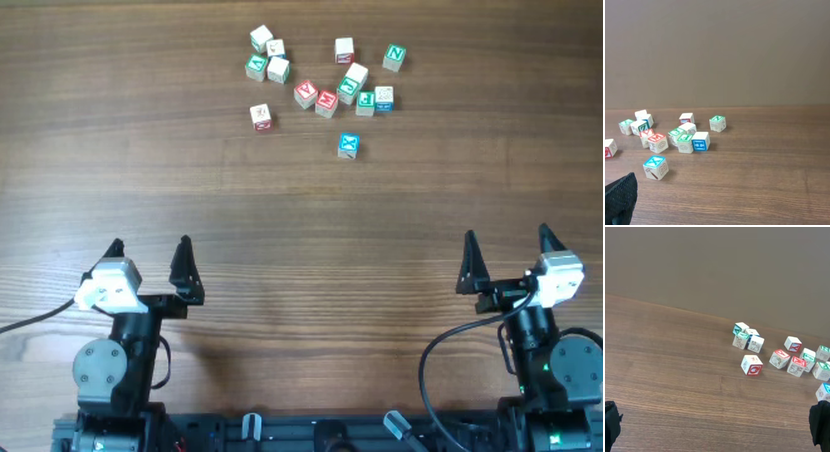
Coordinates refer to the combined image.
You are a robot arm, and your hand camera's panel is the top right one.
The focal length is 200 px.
The forward offset of the blue-marked cube at [655, 167] from the gripper's fingertips along the gripper's pointing direction is 20.8 cm.
The side-to-side move that centers the gripper on the red-marked cube at [606, 148] is 27.7 cm to the left.
The lateral shift required before the jaws line up with the blue-marked cube at [655, 167] is 14.1 cm to the left.
Ignoring sideways offset, the red-marked cube at [606, 148] is ahead of the fingertips along the gripper's axis by 28.5 cm.
